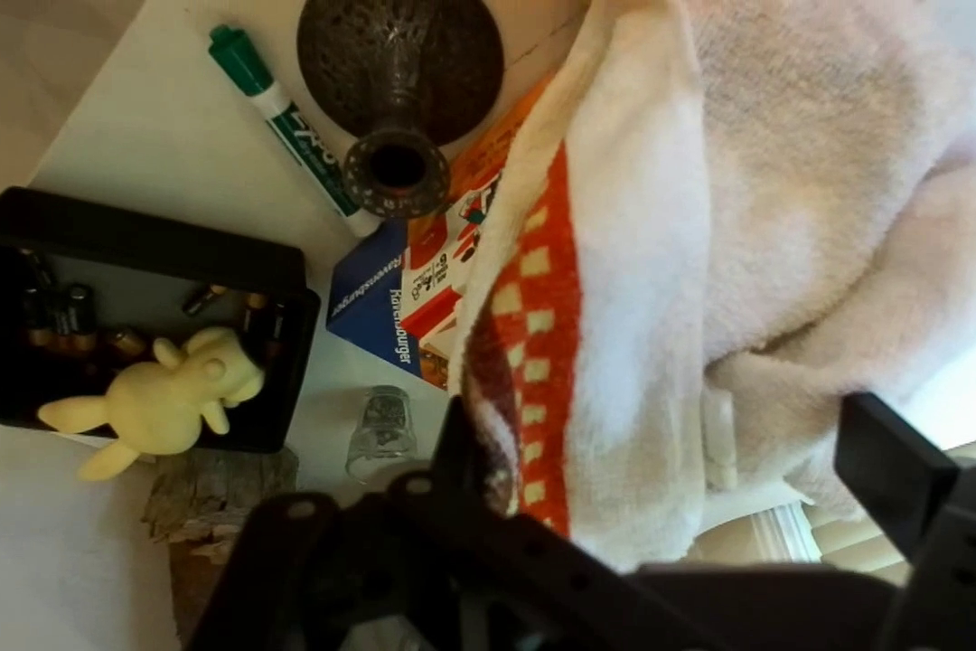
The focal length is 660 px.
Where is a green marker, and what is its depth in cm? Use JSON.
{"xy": [232, 51], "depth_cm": 28.0}
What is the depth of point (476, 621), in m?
0.096
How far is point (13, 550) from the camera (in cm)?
42.9
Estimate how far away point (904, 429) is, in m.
0.136
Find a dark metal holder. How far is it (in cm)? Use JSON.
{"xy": [401, 57], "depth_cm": 28.3}
